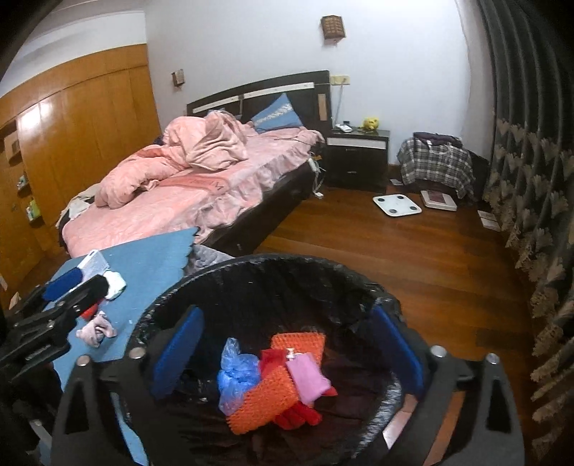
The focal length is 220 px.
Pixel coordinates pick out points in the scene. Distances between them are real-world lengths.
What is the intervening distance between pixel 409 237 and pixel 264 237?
85.1cm

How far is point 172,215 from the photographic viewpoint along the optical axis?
0.75m

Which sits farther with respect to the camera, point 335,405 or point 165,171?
point 165,171

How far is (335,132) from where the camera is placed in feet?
5.08

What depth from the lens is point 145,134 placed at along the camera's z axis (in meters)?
2.63

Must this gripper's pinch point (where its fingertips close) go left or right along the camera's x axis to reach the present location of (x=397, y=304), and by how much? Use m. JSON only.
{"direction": "right", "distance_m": 0.129}

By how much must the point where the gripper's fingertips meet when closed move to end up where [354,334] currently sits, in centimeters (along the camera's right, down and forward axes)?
(8.0, 7.1, 11.2)

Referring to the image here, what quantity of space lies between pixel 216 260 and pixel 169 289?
0.784 feet

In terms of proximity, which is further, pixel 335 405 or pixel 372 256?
pixel 372 256

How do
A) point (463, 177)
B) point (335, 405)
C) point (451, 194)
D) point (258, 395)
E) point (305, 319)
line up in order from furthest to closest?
point (451, 194) > point (463, 177) > point (305, 319) > point (258, 395) > point (335, 405)

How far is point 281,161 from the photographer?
4.290ft

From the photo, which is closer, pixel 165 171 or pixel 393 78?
pixel 165 171

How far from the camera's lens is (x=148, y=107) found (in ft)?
8.14

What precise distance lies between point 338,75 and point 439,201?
53.72 inches

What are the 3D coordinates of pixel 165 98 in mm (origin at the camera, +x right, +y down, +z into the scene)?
(-1881, -2258, 2448)

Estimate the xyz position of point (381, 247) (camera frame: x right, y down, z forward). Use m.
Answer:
(0.509, 0.013, 1.112)

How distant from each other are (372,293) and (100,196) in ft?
4.65

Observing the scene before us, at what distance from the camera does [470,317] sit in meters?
0.66

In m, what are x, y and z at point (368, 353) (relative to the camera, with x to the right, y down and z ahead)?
(0.092, 0.123, 0.216)

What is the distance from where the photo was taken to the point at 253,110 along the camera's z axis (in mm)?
1966

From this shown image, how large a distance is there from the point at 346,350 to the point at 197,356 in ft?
0.76

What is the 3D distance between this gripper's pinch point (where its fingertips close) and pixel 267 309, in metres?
0.25

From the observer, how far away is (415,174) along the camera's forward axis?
144.3 centimetres

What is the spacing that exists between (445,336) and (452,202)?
46.24 inches

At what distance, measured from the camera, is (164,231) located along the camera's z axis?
0.72 meters

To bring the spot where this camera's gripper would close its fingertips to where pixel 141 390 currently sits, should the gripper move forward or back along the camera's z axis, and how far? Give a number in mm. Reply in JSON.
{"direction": "back", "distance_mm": 82}

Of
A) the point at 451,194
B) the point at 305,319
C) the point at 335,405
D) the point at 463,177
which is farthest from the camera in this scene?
the point at 451,194
